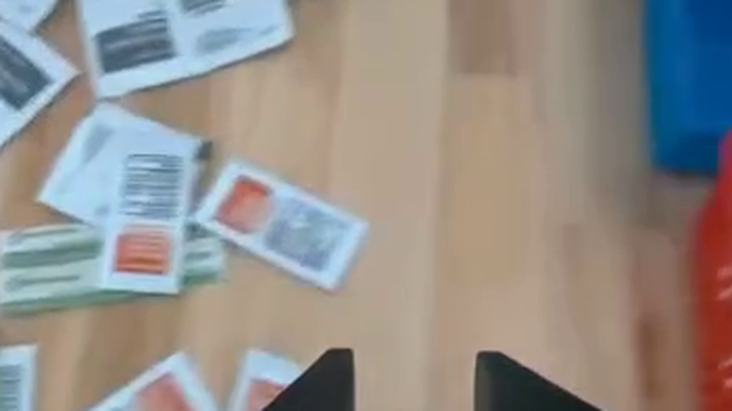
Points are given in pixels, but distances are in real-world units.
1. Can you estimate how far point (418, 46) is from point (82, 80)?
14.4 centimeters
2. Checking: how far is point (518, 230) from my camera right now?
26.5 centimeters
3. What's the straight distance from point (313, 347) over to point (165, 226)?
7.6 centimeters
4. Let me know the depth of point (418, 46).
29.4 centimeters
5. Guess how far point (674, 247) is from the lens.
26.1 centimeters
6. What's the depth to point (82, 80)?
29.1 centimeters
7. Give the 3D distance separating point (518, 230) and point (674, 247).
6.0 centimeters
8. What's the z-distance of point (103, 3) from the camera?
30.4 centimeters
